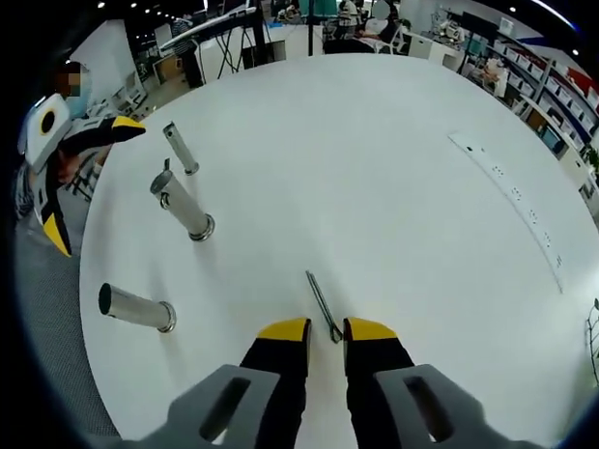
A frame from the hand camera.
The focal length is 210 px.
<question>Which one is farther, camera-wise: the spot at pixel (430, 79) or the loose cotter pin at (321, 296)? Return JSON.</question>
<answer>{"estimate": "spot at pixel (430, 79)"}</answer>
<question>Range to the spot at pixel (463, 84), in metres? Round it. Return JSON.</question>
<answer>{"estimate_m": 0.39}</answer>
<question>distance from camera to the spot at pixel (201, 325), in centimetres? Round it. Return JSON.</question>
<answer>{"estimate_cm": 13}</answer>
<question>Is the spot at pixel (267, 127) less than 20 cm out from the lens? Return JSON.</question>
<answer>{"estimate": false}</answer>
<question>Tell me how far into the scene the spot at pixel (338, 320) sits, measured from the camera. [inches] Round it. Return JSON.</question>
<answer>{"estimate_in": 5}</answer>
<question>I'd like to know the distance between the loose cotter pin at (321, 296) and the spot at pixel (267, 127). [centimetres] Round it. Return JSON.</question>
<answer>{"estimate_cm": 21}</answer>
